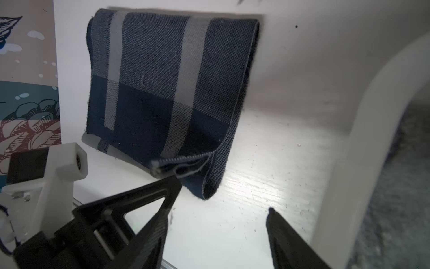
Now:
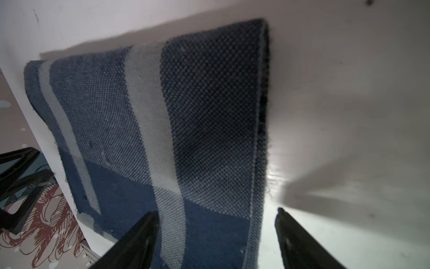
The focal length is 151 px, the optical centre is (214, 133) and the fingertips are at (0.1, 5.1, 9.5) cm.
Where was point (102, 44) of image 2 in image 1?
[167, 12]
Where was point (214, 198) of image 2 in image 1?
[213, 107]
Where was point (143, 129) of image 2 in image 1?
[183, 61]
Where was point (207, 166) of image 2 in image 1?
[214, 88]
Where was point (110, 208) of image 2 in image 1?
[125, 124]
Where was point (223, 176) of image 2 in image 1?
[221, 96]
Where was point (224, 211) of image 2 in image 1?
[216, 117]
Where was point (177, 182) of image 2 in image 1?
[194, 95]
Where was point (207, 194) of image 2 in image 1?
[209, 104]
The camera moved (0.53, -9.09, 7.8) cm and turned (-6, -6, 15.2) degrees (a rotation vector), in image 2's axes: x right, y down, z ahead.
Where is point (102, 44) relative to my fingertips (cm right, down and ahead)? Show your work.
In image 1: (167, 12)
Lens distortion: small, but non-square pixels can throw off triangulation
Estimated depth ≈ 12.3 cm
Right of the camera ≈ -9.2 cm
Down from the camera ≈ -6.8 cm
From the fingertips = (right, down, depth) − fingertips = (-9.2, -6.8, 12.3) − (0.1, 5.1, 9.5) = (-9.3, -11.9, 2.8) cm
Would the fingertips close on that exact spot? no
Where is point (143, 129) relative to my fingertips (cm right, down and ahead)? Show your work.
In image 1: (183, 61)
Lens distortion: small, but non-square pixels can throw off triangulation
Estimated depth ≈ 11.2 cm
Right of the camera = (x − centre x) × depth / focal length = (143 − 214) × 11.2 / 151 = -5.3 cm
Down from the camera = (y − centre y) × depth / focal length = (129 − 133) × 11.2 / 151 = -0.3 cm
From the fingertips = (right, down, depth) − fingertips = (-5.3, -0.3, 11.2) − (0.1, 5.1, 9.5) = (-5.4, -5.4, 1.7) cm
Would the fingertips close on that exact spot? no
